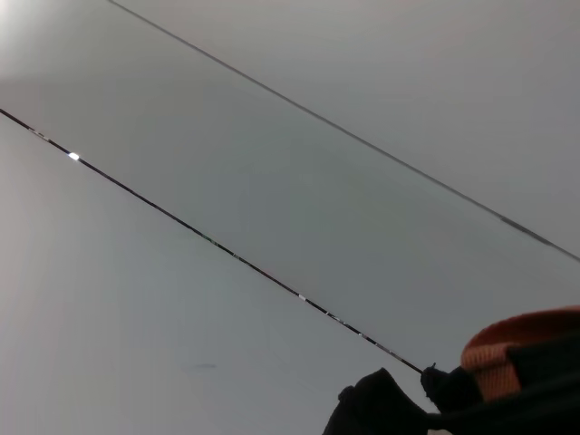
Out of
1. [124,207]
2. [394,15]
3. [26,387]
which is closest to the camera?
[394,15]

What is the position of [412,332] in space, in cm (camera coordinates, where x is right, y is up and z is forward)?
(16.5, -16.1, 77.9)

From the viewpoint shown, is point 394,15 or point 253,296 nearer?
point 394,15

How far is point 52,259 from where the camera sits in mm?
868

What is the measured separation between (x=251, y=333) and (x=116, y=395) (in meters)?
0.211

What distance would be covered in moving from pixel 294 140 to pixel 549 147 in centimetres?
26.9

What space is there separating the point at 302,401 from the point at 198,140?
0.410 metres

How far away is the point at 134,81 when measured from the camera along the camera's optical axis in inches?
27.92

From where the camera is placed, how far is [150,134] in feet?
2.541

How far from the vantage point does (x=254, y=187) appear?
2.406 feet

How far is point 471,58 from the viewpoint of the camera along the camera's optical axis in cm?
45.1

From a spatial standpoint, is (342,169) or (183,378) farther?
(183,378)

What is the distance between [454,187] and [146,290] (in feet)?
1.701

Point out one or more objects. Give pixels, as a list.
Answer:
- orange handle (495, 373)

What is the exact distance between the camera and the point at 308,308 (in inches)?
34.55

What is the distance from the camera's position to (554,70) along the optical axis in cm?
42.7

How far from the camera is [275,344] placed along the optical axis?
0.848 meters

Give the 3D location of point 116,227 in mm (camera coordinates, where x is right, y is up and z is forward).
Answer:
(-294, -15, 901)
